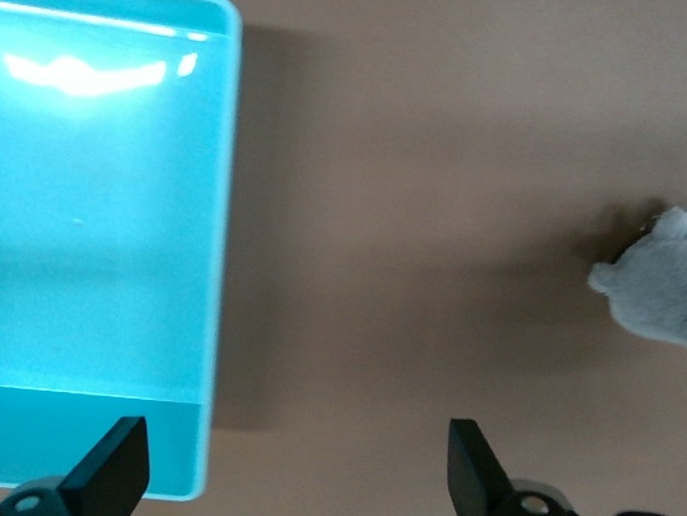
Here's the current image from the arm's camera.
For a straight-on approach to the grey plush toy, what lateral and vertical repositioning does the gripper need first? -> Right 26.6 centimeters; up 1.7 centimeters.
